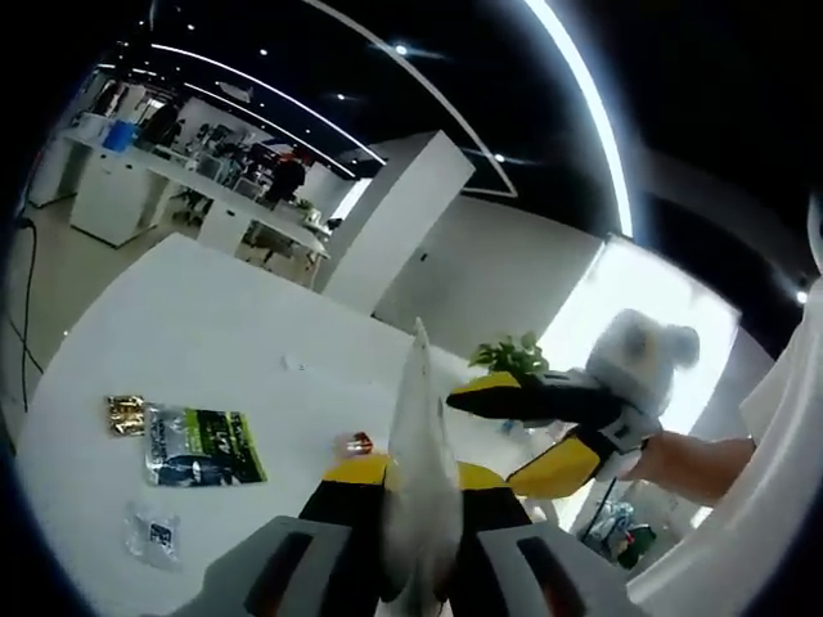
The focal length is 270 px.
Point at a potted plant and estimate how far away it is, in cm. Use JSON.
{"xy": [504, 355], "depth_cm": 108.3}
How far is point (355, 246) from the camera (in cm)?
265.5
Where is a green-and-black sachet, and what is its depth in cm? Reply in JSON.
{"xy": [203, 446], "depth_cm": 23.7}
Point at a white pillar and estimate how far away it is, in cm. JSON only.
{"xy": [392, 219], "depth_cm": 268.3}
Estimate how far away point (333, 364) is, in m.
0.66
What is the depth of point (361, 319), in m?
1.15
